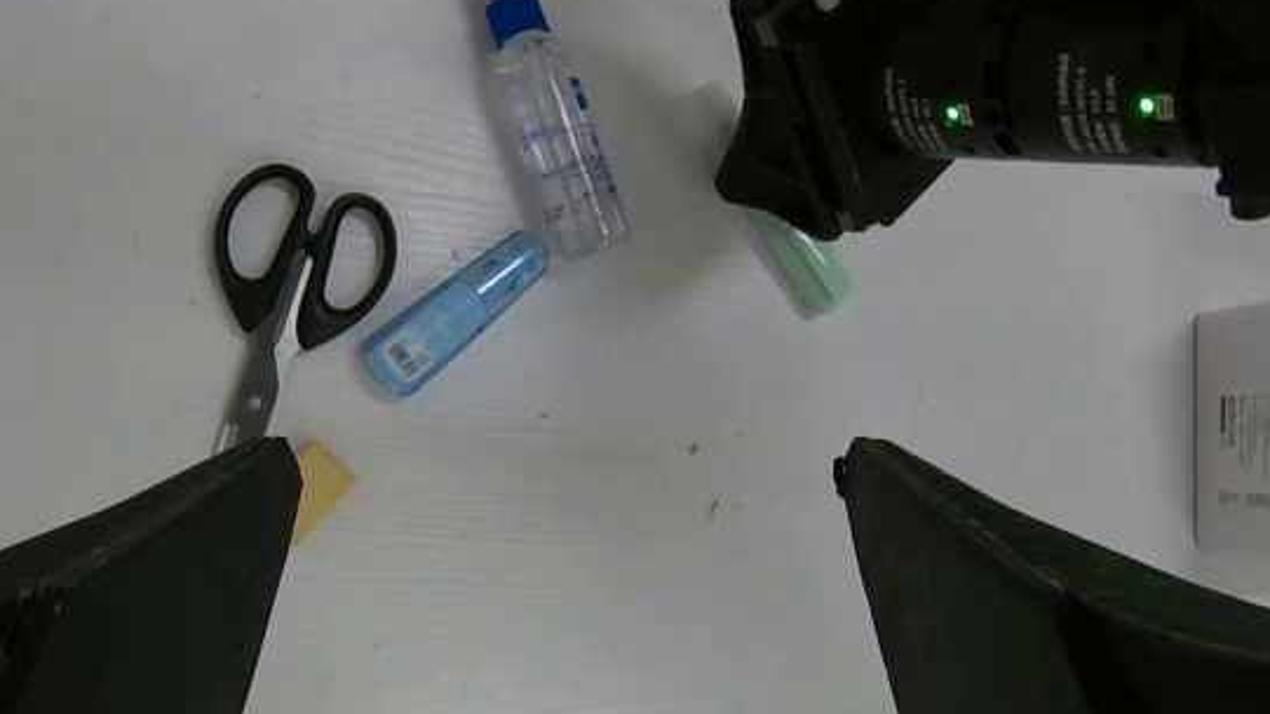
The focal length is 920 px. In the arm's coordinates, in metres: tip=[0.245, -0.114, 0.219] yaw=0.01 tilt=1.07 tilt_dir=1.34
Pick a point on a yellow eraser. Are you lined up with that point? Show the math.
Yellow eraser: pixel (327, 477)
Spot straight below the gripper: (365, 469)
Error right in the picture ≈ -0.014 m
Error up in the picture ≈ -0.003 m
Picture right, in the arm's axes = (cos(yaw), sin(yaw)) = (cos(0.01), sin(0.01)) = (1.000, 0.010)
Picture up, in the arm's axes = (-sin(yaw), cos(yaw)) = (-0.010, 1.000)
Move = error right * picture right + error up * picture up = -0.014 * (1.000, 0.010) + (-0.003) * (-0.010, 1.000) = (-0.014, -0.003) m
New position = tip + move = (0.245, -0.114) + (-0.014, -0.003) = (0.231, -0.117) m
Length of the move = sqrt((-0.014)^2 + (-0.003)^2) = 0.014 m
Lined up (within 0.02 m)? 0.014 < 0.02, so yes
